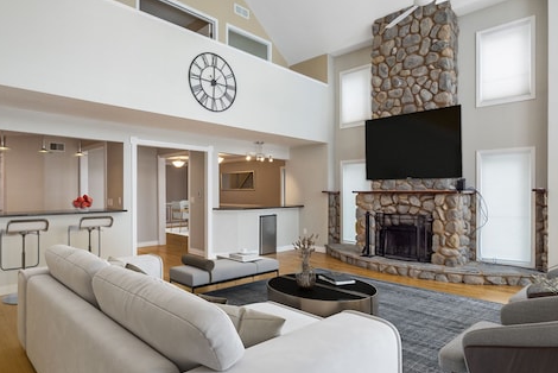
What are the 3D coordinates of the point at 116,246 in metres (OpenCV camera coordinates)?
(-2.56, 0.95, 5.55)

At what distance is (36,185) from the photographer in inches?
280

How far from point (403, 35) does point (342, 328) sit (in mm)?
6066

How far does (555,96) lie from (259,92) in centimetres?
442

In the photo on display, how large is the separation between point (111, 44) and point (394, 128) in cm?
463

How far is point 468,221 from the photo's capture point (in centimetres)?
587

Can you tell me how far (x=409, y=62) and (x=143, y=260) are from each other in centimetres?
534

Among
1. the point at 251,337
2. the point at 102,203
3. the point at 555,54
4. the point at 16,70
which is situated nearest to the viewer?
the point at 251,337

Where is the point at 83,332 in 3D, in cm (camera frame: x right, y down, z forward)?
(-91, 68, 162)

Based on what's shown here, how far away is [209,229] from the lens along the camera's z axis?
22.9ft

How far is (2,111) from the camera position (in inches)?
177

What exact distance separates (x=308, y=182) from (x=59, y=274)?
6.30 m

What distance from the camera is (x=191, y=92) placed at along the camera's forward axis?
530cm

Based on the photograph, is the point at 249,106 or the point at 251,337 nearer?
the point at 251,337

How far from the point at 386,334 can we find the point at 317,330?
0.33 m

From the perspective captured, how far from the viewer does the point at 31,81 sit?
3811 millimetres

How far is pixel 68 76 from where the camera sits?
4.08 m

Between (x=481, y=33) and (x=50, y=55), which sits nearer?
(x=50, y=55)

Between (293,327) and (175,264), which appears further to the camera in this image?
(175,264)

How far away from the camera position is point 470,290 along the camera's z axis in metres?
4.80

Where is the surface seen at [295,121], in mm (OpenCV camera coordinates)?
(309, -1270, 7031)

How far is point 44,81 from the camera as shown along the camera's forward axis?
3.90m

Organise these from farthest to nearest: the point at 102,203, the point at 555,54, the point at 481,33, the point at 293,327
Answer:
the point at 102,203, the point at 481,33, the point at 555,54, the point at 293,327
